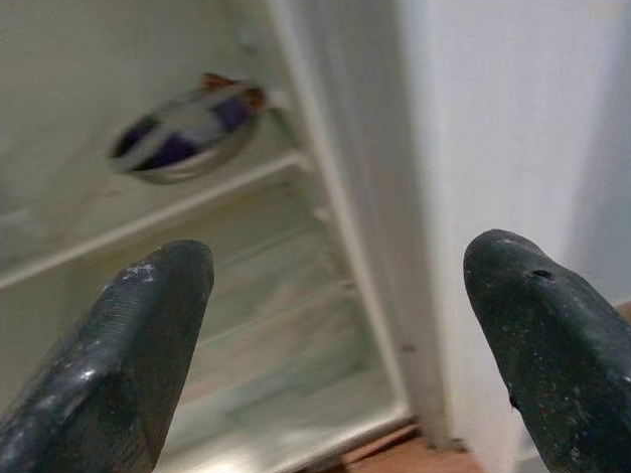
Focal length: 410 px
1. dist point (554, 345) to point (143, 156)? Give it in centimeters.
Approx. 40.4 centimeters.
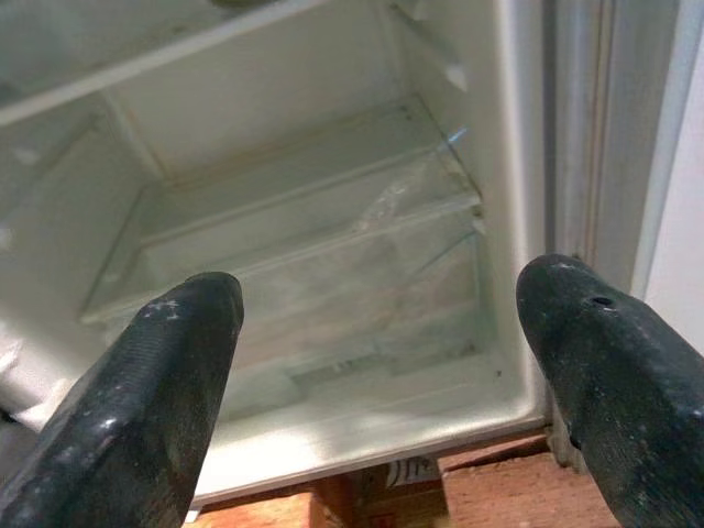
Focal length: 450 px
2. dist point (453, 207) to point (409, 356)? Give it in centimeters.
Approx. 20.9 centimeters.
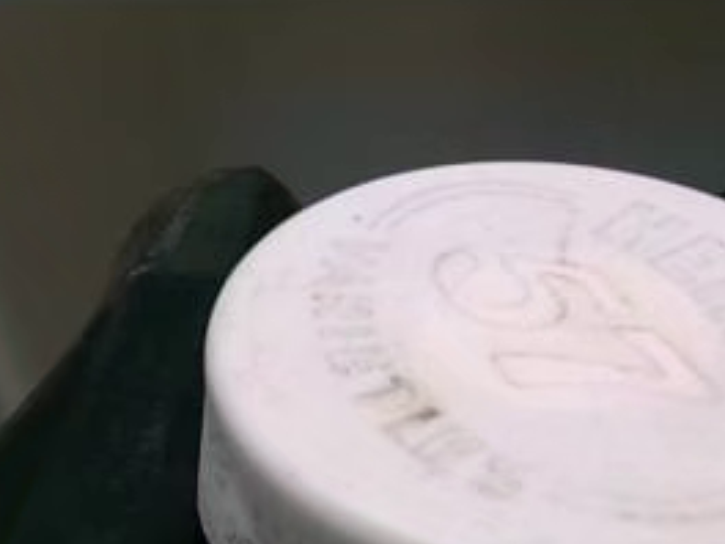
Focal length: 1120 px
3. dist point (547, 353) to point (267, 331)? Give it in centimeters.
Approx. 1.5 centimeters.
